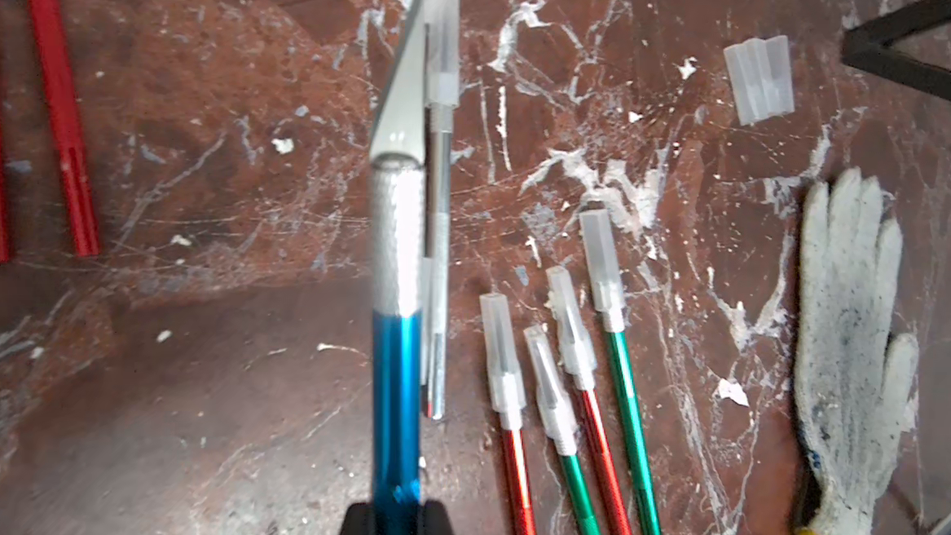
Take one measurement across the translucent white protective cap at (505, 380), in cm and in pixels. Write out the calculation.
True size: about 4.8 cm
Edge pixels: (492, 293), (513, 429)
Size in pixels = sqrt((513 - 492)^2 + (429 - 293)^2) = 138 px
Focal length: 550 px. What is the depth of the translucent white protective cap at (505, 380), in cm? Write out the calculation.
Distance = focal length * true size / size in pixels = 550 * 4.8 / 138 = 19.1 cm
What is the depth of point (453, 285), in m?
0.20
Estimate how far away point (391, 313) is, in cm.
7.7
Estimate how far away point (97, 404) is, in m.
0.15
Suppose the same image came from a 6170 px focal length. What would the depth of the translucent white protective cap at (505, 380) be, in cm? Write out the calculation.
Distance = focal length * true size / size in pixels = 6170 * 4.8 / 138 = 214.6 cm
